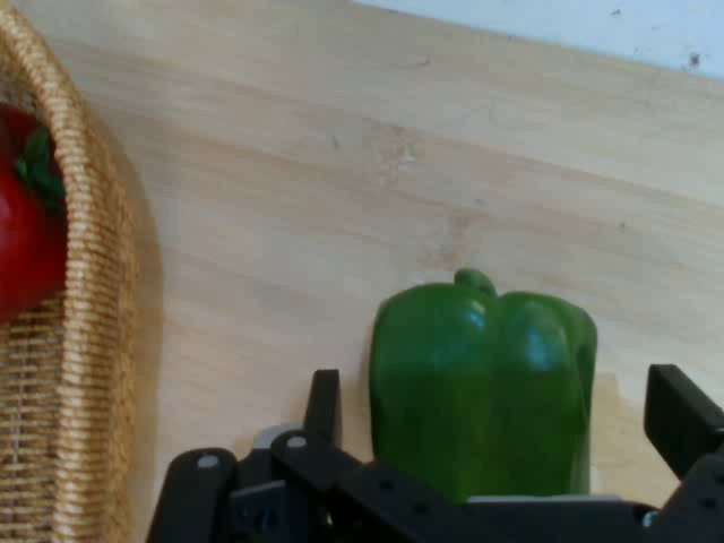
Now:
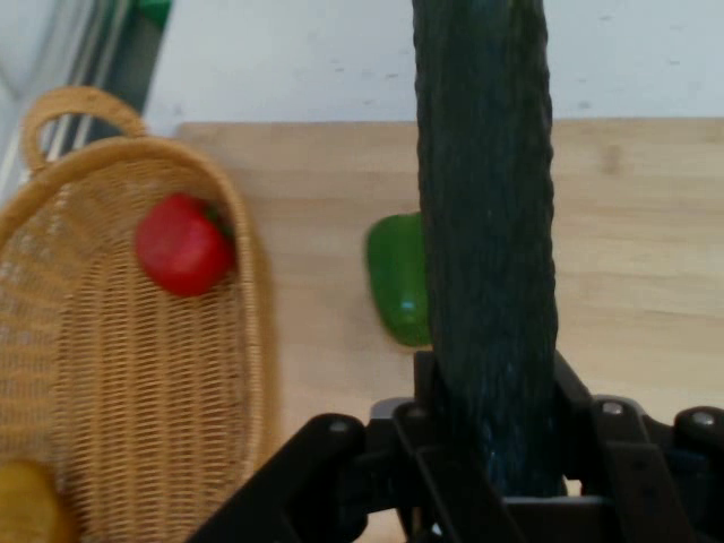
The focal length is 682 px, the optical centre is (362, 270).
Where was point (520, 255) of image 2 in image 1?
moved
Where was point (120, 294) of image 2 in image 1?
out of view
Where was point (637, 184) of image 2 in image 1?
out of view
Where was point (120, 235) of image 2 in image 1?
out of view
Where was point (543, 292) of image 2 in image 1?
moved
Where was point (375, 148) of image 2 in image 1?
[413, 75]
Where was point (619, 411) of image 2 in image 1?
on the gripper
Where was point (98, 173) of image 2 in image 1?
out of view
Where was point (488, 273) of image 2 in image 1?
moved
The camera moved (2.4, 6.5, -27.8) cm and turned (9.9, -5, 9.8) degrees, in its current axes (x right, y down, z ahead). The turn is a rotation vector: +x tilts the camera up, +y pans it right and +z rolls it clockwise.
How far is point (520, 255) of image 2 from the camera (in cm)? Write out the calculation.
Match in image 1: it moved, so can't triangulate
Estimated depth ~ 14.3 cm
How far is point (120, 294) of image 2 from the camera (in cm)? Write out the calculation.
Match in image 1: out of view, so can't triangulate
Estimated depth ~ 57.9 cm
